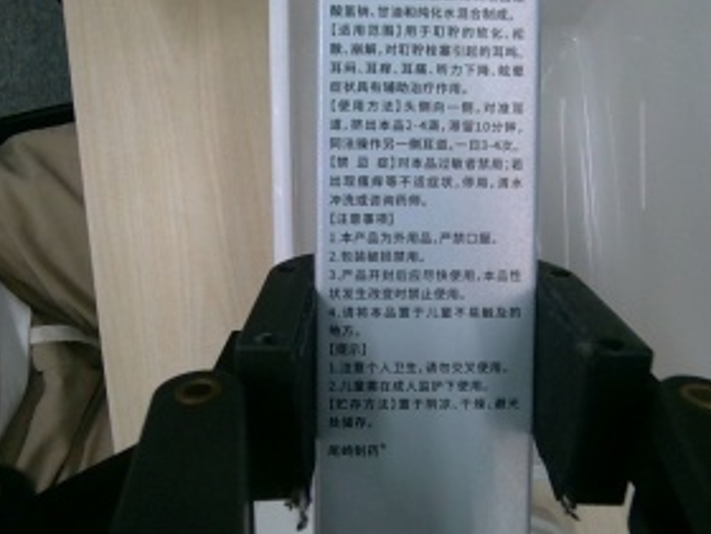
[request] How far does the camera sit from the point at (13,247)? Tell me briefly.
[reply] Its depth is about 415 mm.
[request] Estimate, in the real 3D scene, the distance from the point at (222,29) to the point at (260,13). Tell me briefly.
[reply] Just about 26 mm.
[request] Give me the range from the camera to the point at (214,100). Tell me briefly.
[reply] 338 mm, roughly.
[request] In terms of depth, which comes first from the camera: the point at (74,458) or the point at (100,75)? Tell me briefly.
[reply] Going with the point at (100,75).
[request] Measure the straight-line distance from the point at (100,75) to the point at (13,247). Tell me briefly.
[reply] My estimate is 162 mm.
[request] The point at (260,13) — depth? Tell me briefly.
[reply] The camera is 341 mm from the point at (260,13).
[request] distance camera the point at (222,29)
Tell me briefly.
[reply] Roughly 341 mm from the viewpoint.
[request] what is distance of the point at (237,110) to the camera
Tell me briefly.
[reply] It's about 337 mm away.
